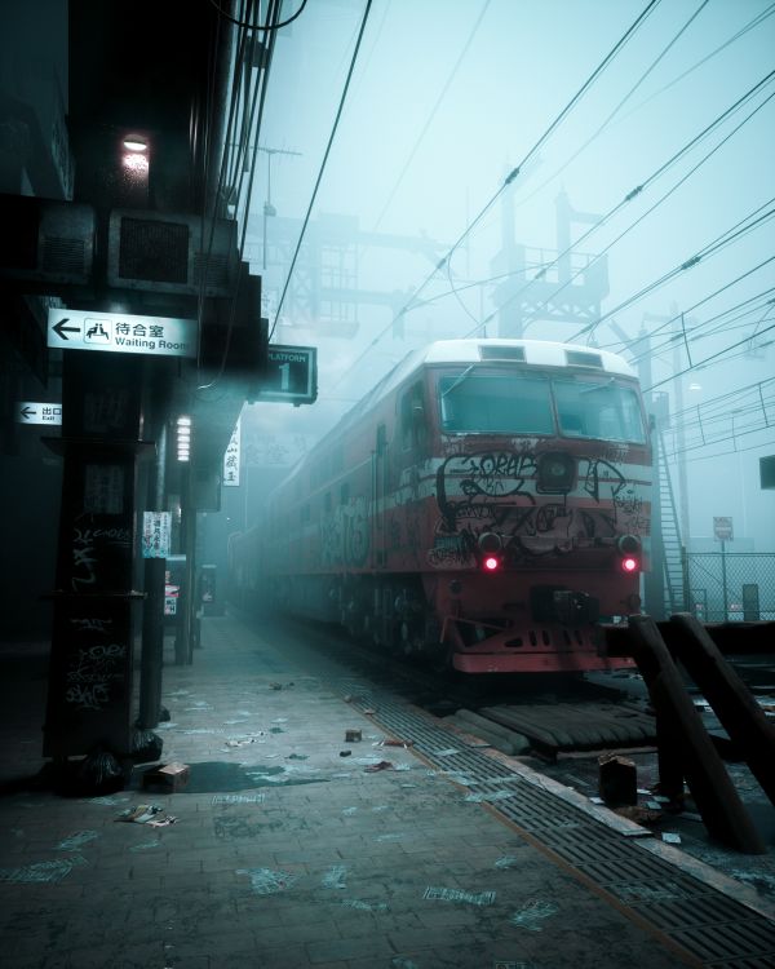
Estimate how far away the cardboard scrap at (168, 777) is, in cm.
519.9
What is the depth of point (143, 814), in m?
4.574
